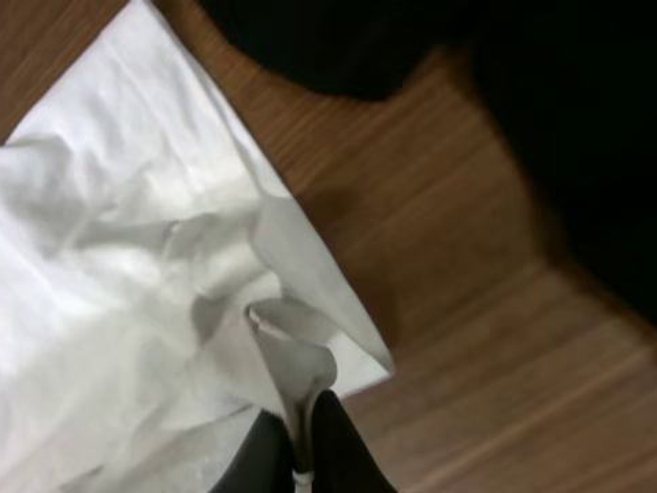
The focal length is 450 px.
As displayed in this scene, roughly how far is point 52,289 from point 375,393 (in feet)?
0.519

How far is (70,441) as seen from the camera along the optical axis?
215mm

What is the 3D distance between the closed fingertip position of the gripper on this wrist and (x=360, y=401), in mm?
92

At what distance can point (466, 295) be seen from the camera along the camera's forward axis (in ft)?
0.550

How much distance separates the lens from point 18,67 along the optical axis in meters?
0.212

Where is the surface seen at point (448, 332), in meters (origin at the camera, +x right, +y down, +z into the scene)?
(0.045, 0.032, 0.170)

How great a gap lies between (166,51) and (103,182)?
0.065 m

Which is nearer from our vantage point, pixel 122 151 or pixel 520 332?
pixel 520 332

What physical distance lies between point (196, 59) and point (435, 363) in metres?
0.160

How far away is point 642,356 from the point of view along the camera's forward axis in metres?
0.155

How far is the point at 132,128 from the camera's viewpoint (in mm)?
192

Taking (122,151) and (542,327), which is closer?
(542,327)

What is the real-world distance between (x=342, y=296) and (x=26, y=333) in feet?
0.534

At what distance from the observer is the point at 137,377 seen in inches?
7.91

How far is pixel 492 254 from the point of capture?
165 millimetres

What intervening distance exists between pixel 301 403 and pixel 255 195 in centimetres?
11.3

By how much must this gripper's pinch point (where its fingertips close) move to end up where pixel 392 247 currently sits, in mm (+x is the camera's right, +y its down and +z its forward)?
(29, -34, 79)

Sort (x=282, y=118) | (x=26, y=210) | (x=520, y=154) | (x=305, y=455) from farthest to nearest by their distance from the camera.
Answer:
(x=26, y=210), (x=282, y=118), (x=520, y=154), (x=305, y=455)

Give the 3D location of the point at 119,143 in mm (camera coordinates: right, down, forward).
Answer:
(-93, -46, 194)

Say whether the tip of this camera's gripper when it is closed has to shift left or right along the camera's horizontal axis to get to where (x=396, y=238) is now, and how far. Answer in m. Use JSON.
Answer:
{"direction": "right", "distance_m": 0.030}

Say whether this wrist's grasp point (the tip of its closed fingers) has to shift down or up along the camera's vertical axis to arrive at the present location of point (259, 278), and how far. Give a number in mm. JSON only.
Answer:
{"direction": "up", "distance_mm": 21}

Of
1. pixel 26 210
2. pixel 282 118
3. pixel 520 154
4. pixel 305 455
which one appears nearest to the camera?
pixel 305 455

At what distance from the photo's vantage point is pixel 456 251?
0.550ft

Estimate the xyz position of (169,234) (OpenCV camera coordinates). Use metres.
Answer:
(-0.070, -0.005, 0.192)

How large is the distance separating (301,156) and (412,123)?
0.045 meters

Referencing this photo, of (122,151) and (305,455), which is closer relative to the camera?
(305,455)

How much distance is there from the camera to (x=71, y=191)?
20.1cm
